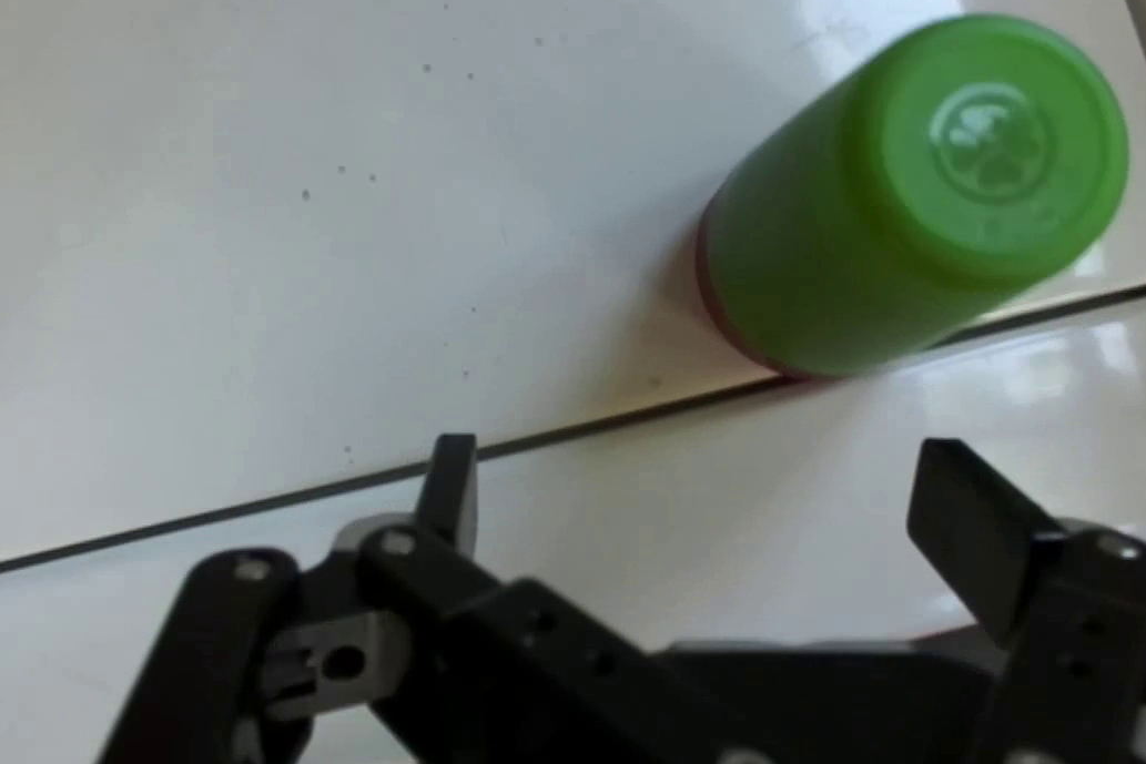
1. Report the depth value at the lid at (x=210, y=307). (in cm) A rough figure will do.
26 centimetres
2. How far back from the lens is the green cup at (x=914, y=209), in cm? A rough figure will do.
15 centimetres
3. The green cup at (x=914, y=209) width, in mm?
56 millimetres
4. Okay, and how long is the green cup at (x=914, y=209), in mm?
113 millimetres
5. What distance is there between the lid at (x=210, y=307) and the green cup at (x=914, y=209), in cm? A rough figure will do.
20 centimetres
